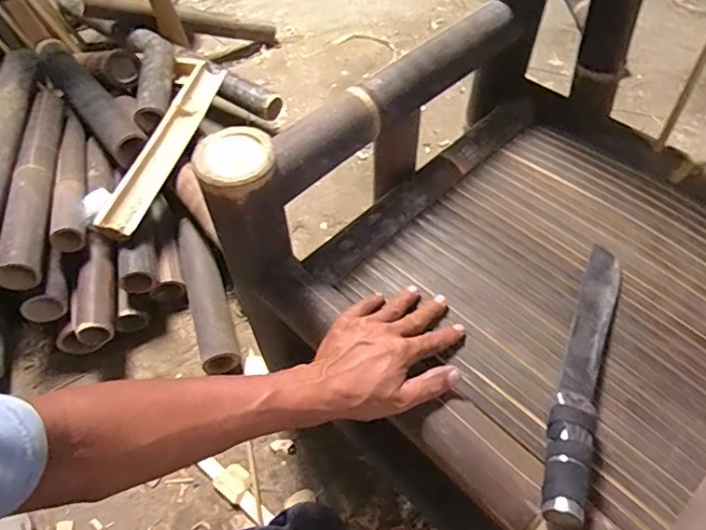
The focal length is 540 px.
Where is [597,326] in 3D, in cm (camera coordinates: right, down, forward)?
(25.1, 6.3, 56.2)

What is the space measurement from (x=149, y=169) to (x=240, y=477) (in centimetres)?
56.7

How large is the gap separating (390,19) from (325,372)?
4.497 ft

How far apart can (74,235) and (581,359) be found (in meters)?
0.792

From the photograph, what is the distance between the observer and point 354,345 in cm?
51.7

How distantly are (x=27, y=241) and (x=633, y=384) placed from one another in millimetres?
851

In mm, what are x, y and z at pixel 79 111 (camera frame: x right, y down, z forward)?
(-555, -311, 1072)

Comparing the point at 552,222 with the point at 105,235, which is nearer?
the point at 552,222

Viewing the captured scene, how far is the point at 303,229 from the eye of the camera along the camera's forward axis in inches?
44.89

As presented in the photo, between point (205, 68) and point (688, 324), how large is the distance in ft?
3.270

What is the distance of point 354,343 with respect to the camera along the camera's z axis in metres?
0.519

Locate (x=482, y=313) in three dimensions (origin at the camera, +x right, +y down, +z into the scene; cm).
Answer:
(14.5, 5.5, 60.8)

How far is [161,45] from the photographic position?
1282 mm

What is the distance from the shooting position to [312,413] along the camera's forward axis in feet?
1.590

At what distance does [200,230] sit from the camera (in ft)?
3.313

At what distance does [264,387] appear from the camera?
0.482 metres

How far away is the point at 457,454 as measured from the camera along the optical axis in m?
0.495

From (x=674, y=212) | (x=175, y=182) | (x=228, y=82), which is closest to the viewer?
(x=674, y=212)

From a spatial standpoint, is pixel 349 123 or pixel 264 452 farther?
pixel 264 452

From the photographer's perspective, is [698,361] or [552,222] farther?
[552,222]

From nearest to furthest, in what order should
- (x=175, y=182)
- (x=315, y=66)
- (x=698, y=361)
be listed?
(x=698, y=361)
(x=175, y=182)
(x=315, y=66)

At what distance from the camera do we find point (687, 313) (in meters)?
0.591

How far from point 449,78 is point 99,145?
741 millimetres
